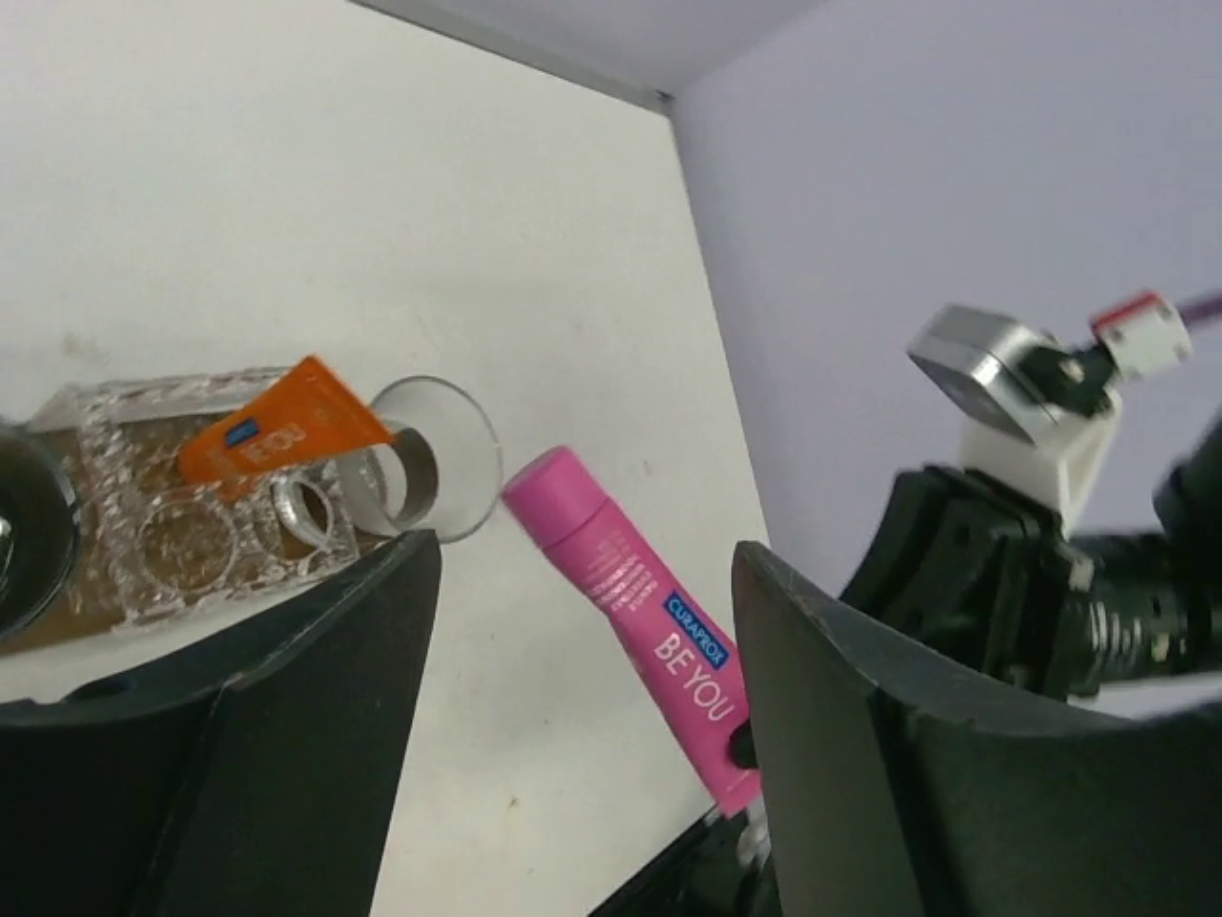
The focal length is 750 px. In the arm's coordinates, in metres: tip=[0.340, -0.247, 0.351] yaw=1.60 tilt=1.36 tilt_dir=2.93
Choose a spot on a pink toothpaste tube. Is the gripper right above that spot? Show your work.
Pink toothpaste tube: at (684, 658)
Where the gripper would land: (102, 662)
Error right in the picture: about 0.101 m
Error up in the picture: about -0.007 m
Picture right, in the arm's axes = (cos(yaw), sin(yaw)) = (cos(1.60), sin(1.60)) = (-0.029, 1.000)
Picture up, in the arm's axes = (-sin(yaw), cos(yaw)) = (-1.000, -0.029)
Move = error right * picture right + error up * picture up = 0.101 * (-0.029, 1.000) + (-0.007) * (-1.000, -0.029) = (0.004, 0.101) m
Target = tip + move = (0.340, -0.247) + (0.004, 0.101) = (0.344, -0.146) m
Distance to move = sqrt(0.004^2 + 0.101^2) = 0.101 m
Lined up (within 0.02 m)? 0.101 >= 0.02, so no
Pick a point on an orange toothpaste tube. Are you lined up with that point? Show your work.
Orange toothpaste tube: at (308, 419)
Where the gripper would land: (102, 662)
Error right in the picture: about 0.015 m
Error up in the picture: about 0.088 m
Picture right, in the arm's axes = (cos(yaw), sin(yaw)) = (cos(1.60), sin(1.60)) = (-0.029, 1.000)
Picture up, in the arm's axes = (-sin(yaw), cos(yaw)) = (-1.000, -0.029)
Move = error right * picture right + error up * picture up = 0.015 * (-0.029, 1.000) + 0.088 * (-1.000, -0.029) = (-0.088, 0.012) m
Target = tip + move = (0.340, -0.247) + (-0.088, 0.012) = (0.252, -0.235) m
Distance to move = sqrt((-0.088)^2 + 0.012^2) = 0.089 m
Lined up (within 0.02 m)? 0.089 >= 0.02, so no
